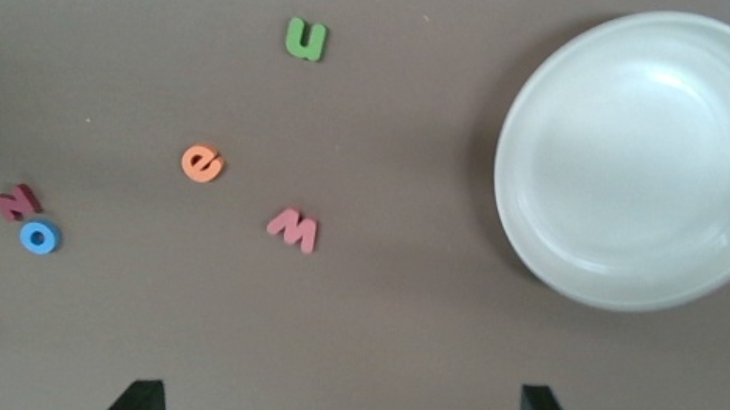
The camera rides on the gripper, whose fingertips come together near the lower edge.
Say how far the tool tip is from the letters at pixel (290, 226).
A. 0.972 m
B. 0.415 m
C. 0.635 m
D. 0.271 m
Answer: D
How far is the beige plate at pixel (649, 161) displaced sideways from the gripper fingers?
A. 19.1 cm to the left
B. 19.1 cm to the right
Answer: B
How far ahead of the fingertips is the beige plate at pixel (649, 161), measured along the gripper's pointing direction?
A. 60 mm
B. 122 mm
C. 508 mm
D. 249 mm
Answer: D
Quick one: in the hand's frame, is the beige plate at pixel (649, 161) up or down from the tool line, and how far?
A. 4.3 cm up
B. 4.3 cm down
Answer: A
